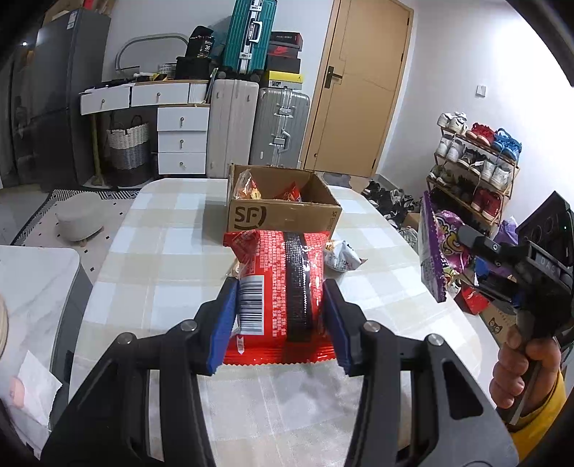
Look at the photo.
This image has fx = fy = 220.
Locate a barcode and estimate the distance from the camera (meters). (251, 305), 0.1 metres
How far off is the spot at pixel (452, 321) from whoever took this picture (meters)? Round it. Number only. 0.4
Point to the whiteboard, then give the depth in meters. Not in frame.
